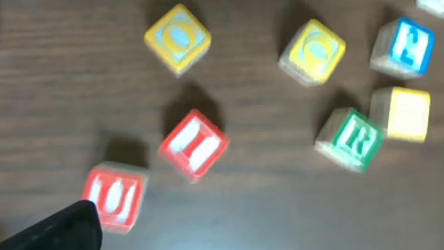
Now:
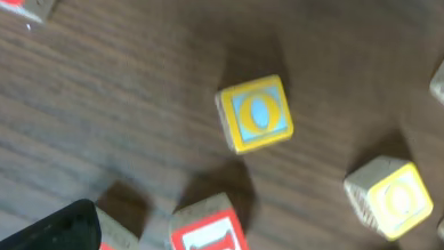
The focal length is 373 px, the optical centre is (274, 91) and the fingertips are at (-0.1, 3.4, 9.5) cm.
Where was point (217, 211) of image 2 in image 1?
[187, 118]
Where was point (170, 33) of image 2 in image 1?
[90, 16]
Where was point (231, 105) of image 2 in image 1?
[156, 41]
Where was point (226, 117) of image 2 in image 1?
[156, 50]
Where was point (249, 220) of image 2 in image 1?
[222, 122]
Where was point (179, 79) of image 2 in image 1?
[116, 46]
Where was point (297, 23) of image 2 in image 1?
out of view
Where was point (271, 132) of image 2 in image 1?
[195, 46]
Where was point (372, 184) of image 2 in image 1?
[291, 49]
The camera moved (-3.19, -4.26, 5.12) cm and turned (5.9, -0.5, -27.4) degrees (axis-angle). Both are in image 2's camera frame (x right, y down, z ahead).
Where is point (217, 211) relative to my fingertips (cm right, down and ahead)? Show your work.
Same point in image 1: (187, 118)
Lens distortion: small
With the camera's turn undone = (187, 118) rotated by (-5.9, 0.5, 27.4) degrees = (178, 113)
Shift in y = 113 − 211 = -98 px
Pixels from centre = 113 − 91 = 22 px
Depth = (focal length × move down − pixels from centre × move ahead) ÷ shift = (373 × (-4.26) − 22 × 5.12) ÷ (-98) = (-1588.98 − 112.64) ÷ (-98) = -1701.62 ÷ (-98) = 17.4 cm
Right of the camera = (x − centre x) × depth ÷ focal length = (217 − 274) × 17.4 ÷ 373 = -2.7 cm
Down from the camera = (y − centre y) × depth ÷ focal length = (211 − 91) × 17.4 ÷ 373 = 5.6 cm
From the fingertips = (right, down, depth) − fingertips = (-2.7, 5.6, 17.4) − (-0.1, 3.4, 9.5) = (-2.6, 2.2, 7.9) cm
Between the fingers? no
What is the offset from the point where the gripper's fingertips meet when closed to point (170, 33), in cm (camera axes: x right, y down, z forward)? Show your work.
Same point in image 1: (90, 16)
Lens distortion: small
With the camera's turn undone = (90, 16) rotated by (-5.9, 0.5, 27.4) degrees = (143, -19)
Shift in y = -19 − 33 = -52 px
Pixels from centre = -19 − 91 = -110 px
Depth = (focal length × move down − pixels from centre × move ahead) ÷ shift = (373 × (-4.26) − (-110) × 5.12) ÷ (-52) = (-1588.98 − (-563.2)) ÷ (-52) = -1025.78 ÷ (-52) = 19.7 cm
Right of the camera = (x − centre x) × depth ÷ focal length = (170 − 274) × 19.7 ÷ 373 = -5.5 cm
Down from the camera = (y − centre y) × depth ÷ focal length = (33 − 91) × 19.7 ÷ 373 = -3.1 cm
From the fingertips = (right, down, depth) − fingertips = (-5.5, -3.1, 19.7) − (-0.1, 3.4, 9.5) = (-5.4, -6.5, 10.2) cm
Between the fingers? no
